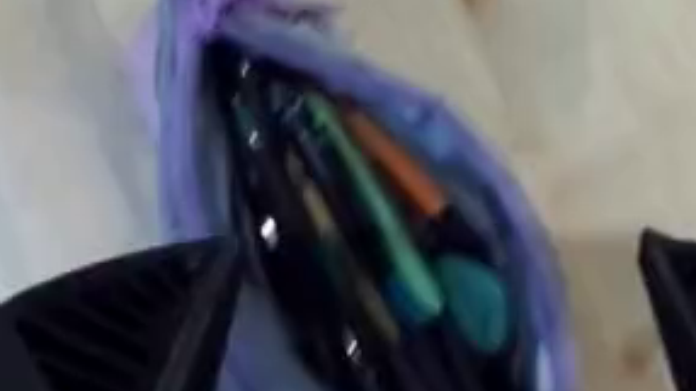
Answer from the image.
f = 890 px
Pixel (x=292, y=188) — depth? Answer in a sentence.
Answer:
Along the camera's viewing axis, pixel (x=292, y=188) is 12.5 in out.
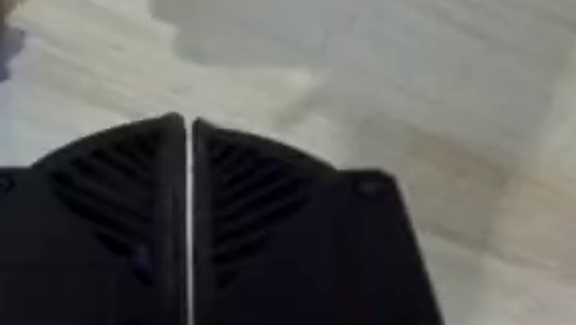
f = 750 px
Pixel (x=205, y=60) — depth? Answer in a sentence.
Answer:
Along the camera's viewing axis, pixel (x=205, y=60) is 10.7 in out.
